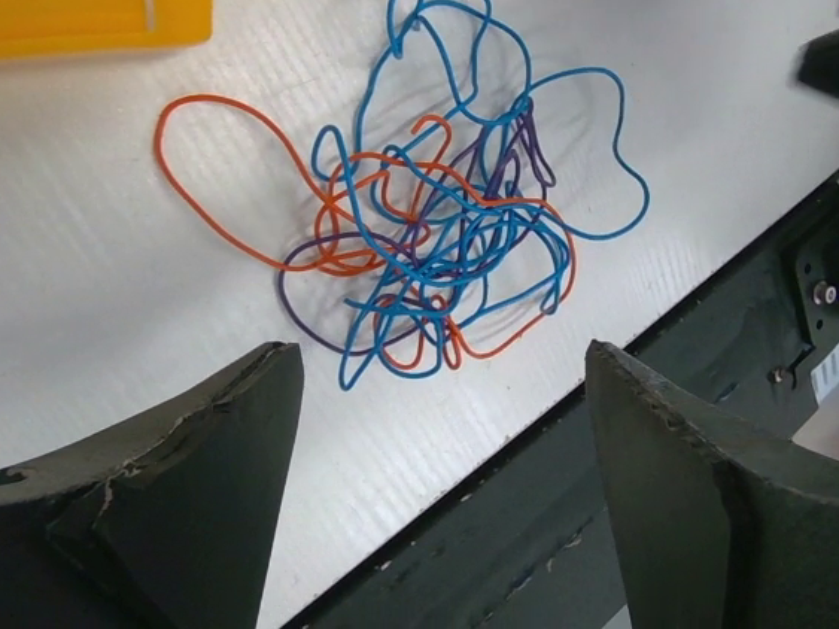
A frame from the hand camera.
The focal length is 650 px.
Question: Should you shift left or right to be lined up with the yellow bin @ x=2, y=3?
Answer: left

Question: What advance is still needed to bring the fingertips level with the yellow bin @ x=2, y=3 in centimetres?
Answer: 5.6

